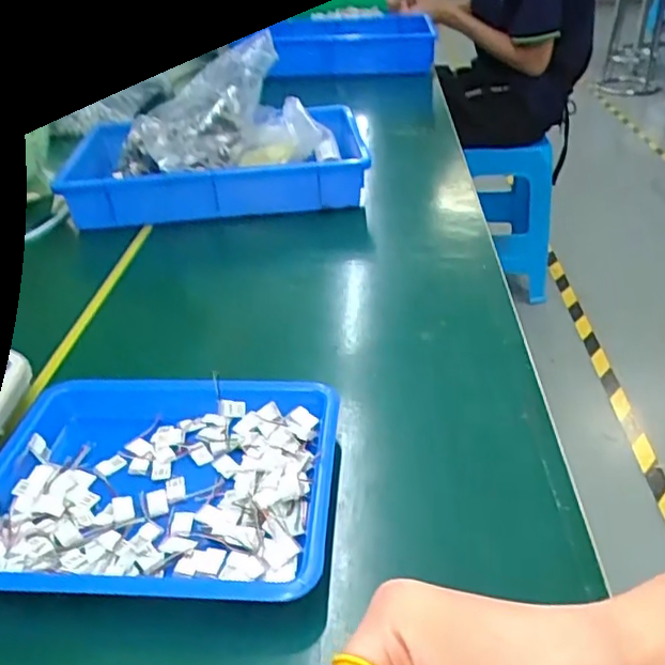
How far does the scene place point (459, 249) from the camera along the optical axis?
669 mm

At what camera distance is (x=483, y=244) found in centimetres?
66.9

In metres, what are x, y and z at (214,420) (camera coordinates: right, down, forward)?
(-0.084, 0.063, 0.459)

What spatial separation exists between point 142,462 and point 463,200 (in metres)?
0.513

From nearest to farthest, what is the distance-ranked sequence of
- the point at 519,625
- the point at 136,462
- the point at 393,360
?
the point at 519,625
the point at 136,462
the point at 393,360

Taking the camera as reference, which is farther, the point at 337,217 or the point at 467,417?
the point at 337,217

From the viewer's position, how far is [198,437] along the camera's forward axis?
446mm

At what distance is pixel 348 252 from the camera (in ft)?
2.321

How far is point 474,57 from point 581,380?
3.128ft

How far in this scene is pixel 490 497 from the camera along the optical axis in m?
0.401

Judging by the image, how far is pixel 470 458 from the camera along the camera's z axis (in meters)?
0.433

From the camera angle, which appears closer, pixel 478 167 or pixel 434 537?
pixel 434 537

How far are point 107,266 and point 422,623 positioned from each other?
0.685m

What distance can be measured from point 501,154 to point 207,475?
159.6 cm

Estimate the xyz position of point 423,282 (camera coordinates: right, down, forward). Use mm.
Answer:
(89, -48, 624)

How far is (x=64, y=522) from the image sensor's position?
1.273 ft

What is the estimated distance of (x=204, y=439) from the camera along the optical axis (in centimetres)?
44.5

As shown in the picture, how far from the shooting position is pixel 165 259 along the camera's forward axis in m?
0.713

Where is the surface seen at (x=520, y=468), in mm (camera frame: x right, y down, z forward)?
(121, 88, 416)

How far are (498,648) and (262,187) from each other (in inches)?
24.26

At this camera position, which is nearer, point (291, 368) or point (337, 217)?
point (291, 368)

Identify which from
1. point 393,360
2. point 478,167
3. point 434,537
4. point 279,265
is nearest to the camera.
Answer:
point 434,537

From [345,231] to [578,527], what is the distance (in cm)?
45.0
